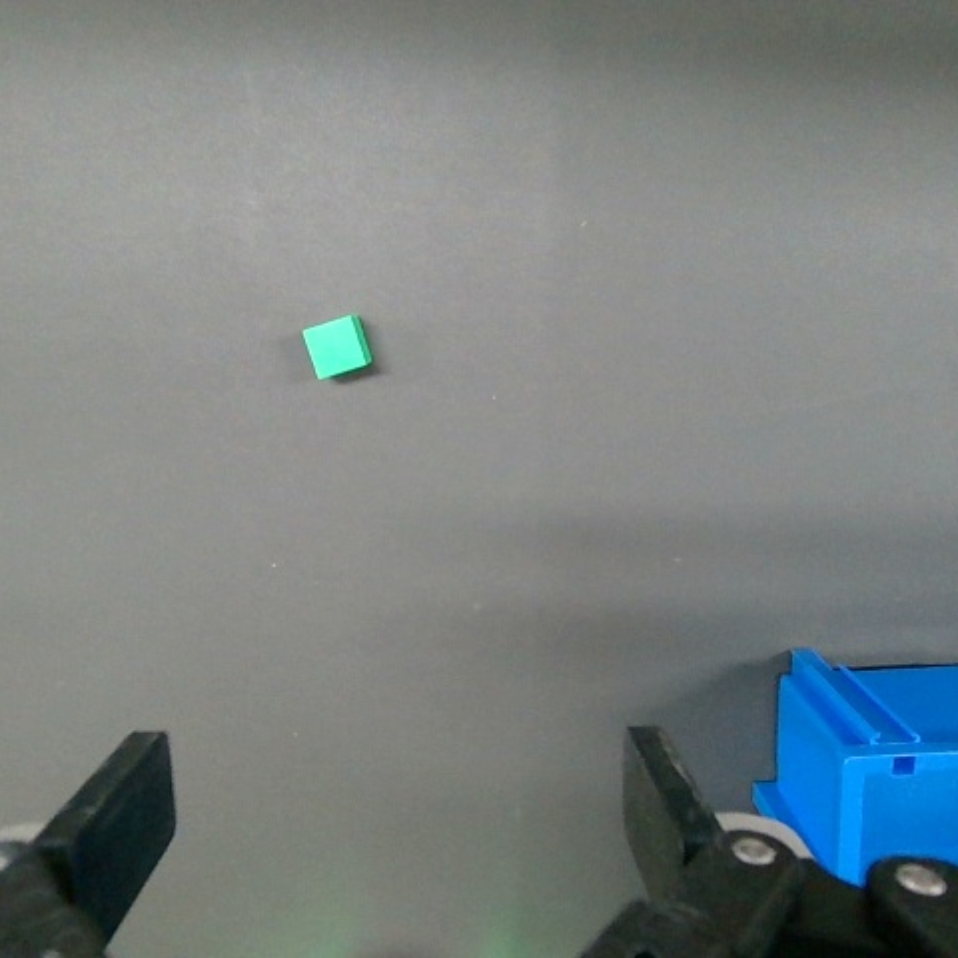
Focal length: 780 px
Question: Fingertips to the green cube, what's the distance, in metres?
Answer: The gap is 0.402 m.

